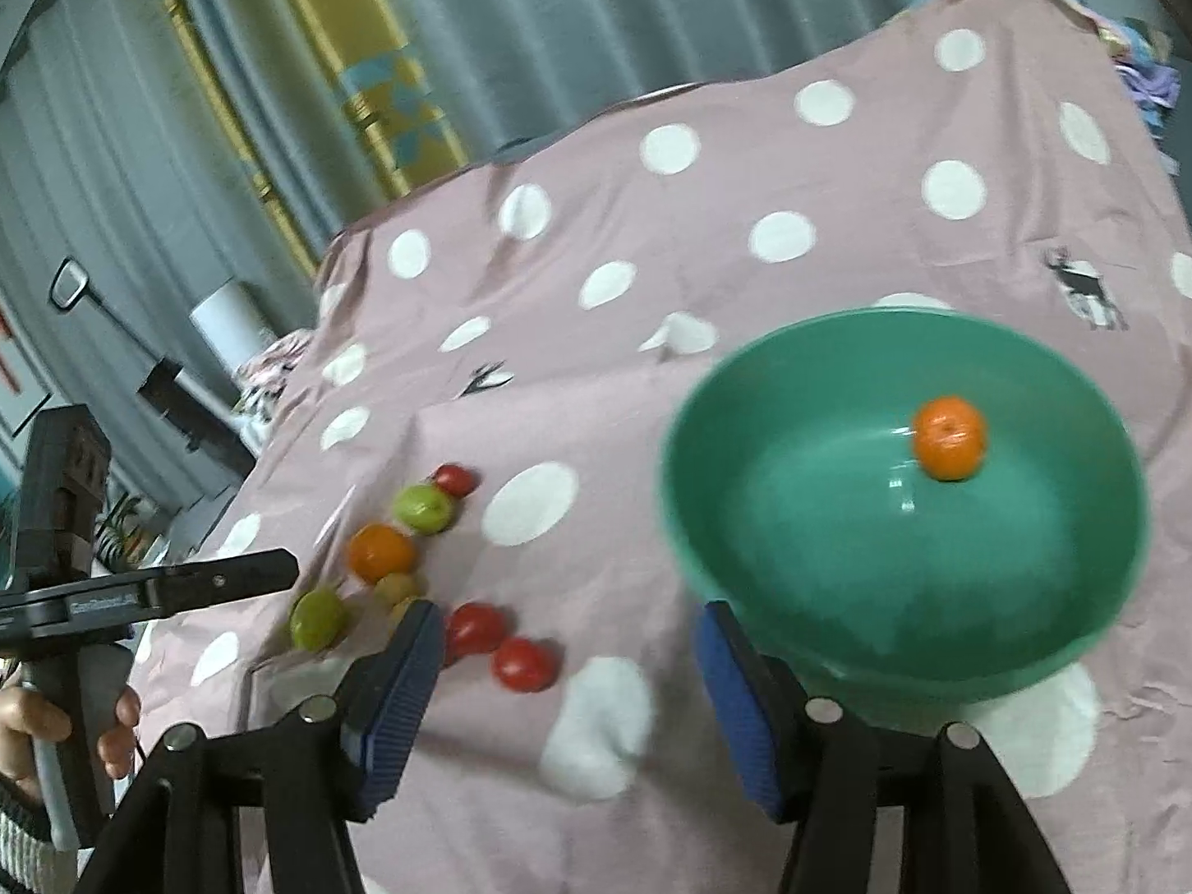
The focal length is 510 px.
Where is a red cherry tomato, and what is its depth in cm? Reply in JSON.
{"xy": [522, 666], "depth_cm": 22.5}
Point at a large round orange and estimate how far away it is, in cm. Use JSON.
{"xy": [947, 426], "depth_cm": 19.9}
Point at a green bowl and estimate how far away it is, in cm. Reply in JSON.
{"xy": [883, 578], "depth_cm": 20.0}
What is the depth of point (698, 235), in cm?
49.5
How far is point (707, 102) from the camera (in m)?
0.468
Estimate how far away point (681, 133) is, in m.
0.487
